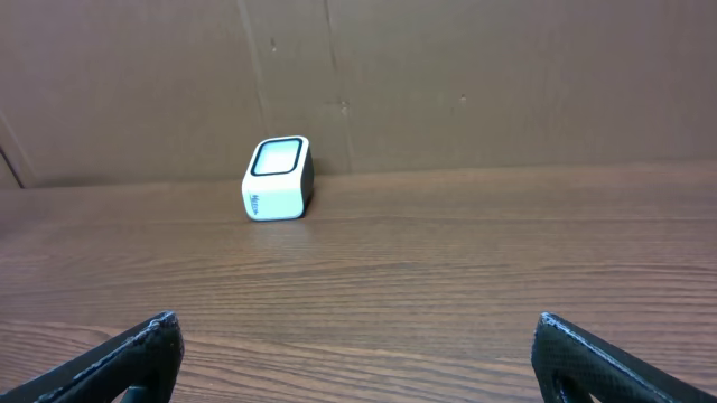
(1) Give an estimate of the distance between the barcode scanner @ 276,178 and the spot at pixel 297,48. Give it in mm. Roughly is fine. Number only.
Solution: 227
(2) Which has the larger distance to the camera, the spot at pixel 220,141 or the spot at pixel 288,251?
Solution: spot at pixel 220,141
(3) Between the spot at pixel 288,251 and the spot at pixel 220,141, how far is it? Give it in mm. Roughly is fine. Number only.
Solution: 347
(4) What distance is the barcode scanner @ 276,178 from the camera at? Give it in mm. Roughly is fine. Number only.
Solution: 522
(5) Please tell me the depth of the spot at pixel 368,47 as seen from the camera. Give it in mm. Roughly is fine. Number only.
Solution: 565
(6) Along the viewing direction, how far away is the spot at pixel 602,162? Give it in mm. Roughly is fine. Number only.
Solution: 561
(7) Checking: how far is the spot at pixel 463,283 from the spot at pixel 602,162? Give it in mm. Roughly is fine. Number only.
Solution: 367
